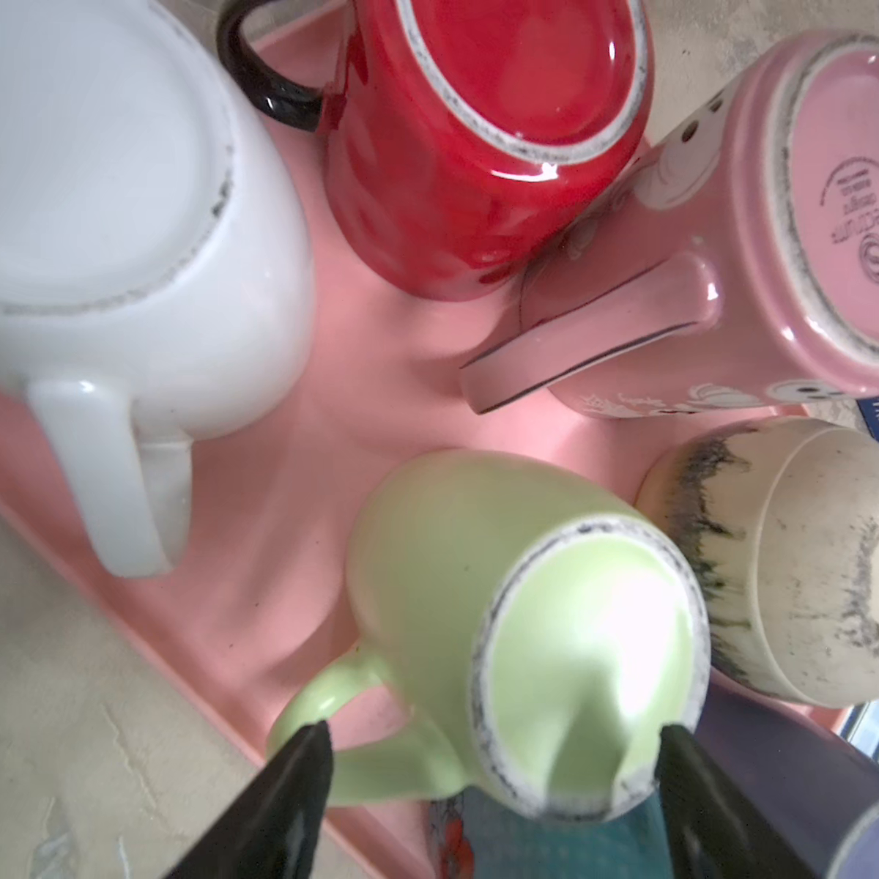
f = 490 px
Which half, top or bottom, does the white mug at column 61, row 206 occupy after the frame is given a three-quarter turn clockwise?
bottom
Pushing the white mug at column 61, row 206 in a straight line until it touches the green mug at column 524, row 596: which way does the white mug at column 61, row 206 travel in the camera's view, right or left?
right
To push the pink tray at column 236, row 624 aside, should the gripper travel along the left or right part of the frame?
left
